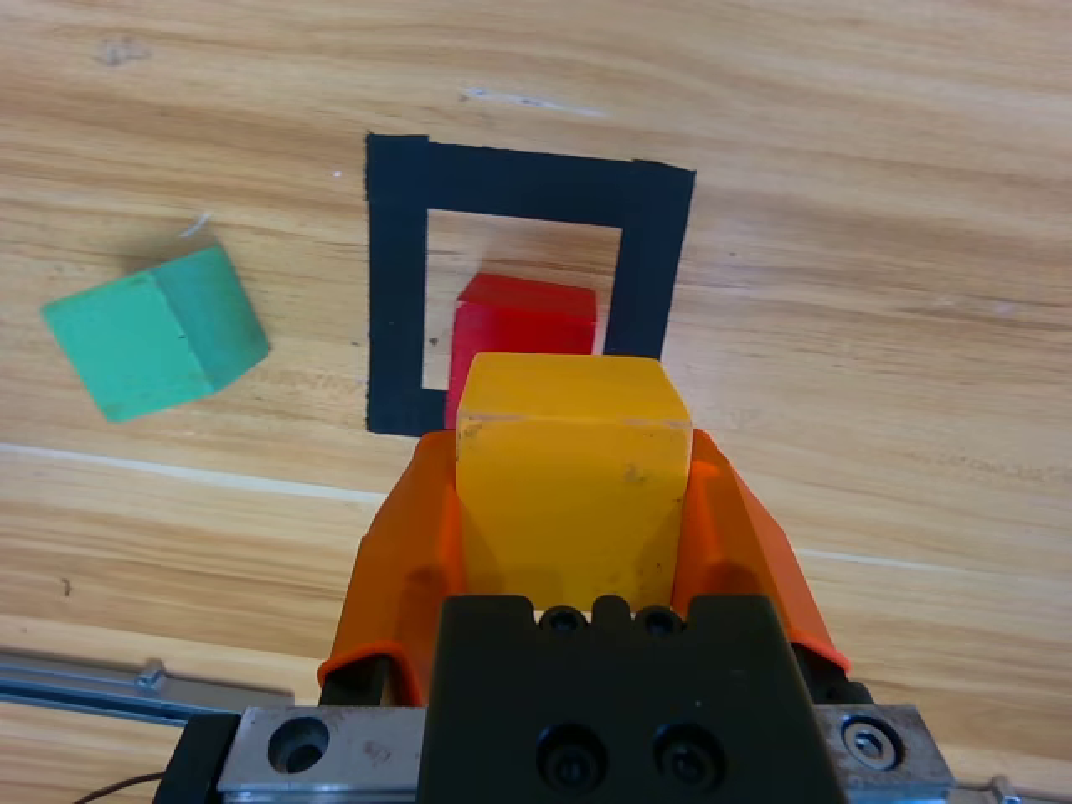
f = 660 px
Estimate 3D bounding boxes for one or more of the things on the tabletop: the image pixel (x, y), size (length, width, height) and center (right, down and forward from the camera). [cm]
1. green block: [176, 332]; [4.1, 3.9, 4.1]; [-11.8, -2.4, 21.2] cm

